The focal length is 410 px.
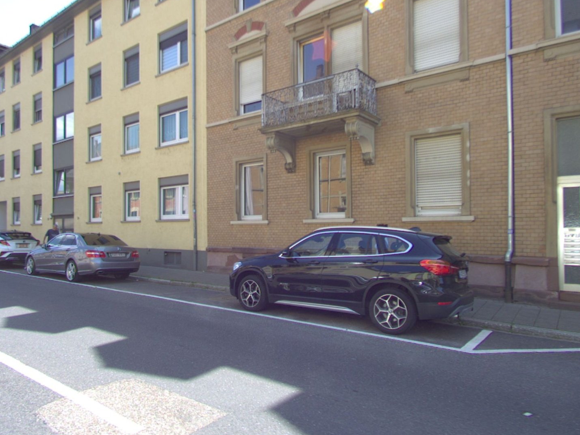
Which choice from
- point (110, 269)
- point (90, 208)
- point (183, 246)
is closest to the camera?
point (110, 269)

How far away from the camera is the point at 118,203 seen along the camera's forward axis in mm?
16611

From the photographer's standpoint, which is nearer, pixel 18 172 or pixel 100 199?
pixel 100 199

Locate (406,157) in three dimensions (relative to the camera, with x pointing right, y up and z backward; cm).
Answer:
(272, 139, -995)

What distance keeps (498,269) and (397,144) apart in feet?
11.3

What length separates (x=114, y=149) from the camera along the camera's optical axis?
16.9 m

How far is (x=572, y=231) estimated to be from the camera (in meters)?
8.31

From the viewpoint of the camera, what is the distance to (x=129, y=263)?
11.6m

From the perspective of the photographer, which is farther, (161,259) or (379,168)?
(161,259)

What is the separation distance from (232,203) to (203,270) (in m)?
2.56

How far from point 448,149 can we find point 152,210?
10.7 m

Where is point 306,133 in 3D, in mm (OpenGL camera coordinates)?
(407, 2177, -10959)

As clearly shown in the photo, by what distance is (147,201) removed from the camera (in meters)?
15.5

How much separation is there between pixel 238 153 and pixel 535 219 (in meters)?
8.04

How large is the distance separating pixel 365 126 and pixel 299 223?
323cm

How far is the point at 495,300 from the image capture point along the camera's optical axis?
8793 millimetres

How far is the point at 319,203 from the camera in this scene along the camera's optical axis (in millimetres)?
11469

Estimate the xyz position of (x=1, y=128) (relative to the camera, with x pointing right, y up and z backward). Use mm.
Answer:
(-18859, 5659, -24690)

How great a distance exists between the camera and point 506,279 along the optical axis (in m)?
8.81

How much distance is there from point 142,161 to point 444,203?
11.4m

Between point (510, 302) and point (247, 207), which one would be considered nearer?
point (510, 302)

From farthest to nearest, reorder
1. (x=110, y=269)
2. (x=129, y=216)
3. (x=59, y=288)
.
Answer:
(x=129, y=216) → (x=110, y=269) → (x=59, y=288)

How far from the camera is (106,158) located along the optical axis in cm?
1724
